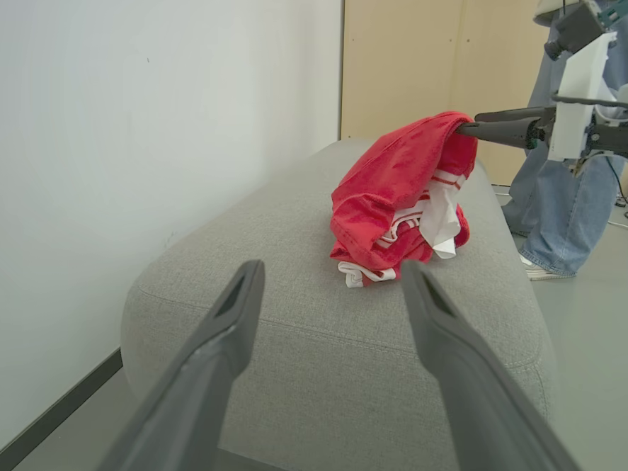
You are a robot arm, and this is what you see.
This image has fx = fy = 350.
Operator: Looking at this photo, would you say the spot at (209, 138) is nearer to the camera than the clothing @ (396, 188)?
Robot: No.
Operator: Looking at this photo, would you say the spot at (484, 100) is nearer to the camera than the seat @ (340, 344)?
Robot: No.
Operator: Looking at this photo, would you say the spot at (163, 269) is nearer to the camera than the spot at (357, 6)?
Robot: Yes.
